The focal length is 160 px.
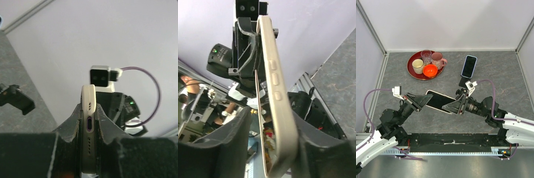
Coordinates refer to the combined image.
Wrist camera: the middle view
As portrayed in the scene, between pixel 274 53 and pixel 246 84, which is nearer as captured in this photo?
pixel 274 53

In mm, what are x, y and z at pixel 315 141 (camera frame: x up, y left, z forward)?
(-24, -22, 70)

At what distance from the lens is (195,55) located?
69.2 centimetres

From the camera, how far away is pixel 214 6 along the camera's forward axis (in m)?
0.59

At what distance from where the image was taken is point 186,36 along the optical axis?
64.6 cm

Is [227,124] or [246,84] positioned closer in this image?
[227,124]

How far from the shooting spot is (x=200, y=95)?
679 mm

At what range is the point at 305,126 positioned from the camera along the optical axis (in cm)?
9.5

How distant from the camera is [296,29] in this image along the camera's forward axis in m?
0.65

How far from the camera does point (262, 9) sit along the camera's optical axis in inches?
11.03

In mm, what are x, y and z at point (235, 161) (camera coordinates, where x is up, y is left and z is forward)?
(-37, 16, 80)

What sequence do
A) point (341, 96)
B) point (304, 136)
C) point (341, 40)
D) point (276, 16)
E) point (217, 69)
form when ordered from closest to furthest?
point (304, 136) < point (217, 69) < point (341, 96) < point (276, 16) < point (341, 40)

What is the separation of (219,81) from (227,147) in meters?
0.73

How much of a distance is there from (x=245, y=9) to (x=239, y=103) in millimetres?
356

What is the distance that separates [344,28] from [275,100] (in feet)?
2.28

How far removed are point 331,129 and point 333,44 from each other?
0.41 metres

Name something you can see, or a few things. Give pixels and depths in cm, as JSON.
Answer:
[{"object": "phone", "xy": [276, 96], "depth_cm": 9.4}]

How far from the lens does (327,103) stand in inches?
20.57
